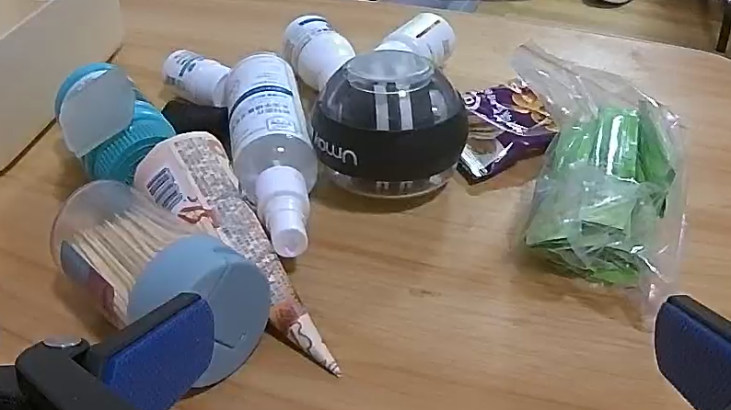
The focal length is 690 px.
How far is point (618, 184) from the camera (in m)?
0.27
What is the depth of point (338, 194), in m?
0.32
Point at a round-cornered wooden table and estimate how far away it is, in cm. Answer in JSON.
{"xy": [461, 308], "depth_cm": 26.0}
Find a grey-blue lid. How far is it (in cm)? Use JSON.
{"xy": [157, 262], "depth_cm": 20.5}
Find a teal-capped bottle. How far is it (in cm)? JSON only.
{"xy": [111, 124], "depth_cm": 27.2}
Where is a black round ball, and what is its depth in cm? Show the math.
Location: (392, 133)
Edges: (311, 115), (468, 128)
Size in pixels = √((468 - 311)² + (128 - 115)²) = 158 px
True size ≈ 6.9 cm
Distance from the camera = focal length × true size / size in pixels = 690 × 6.9 / 158 = 30.1 cm
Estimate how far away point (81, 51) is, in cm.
38.4
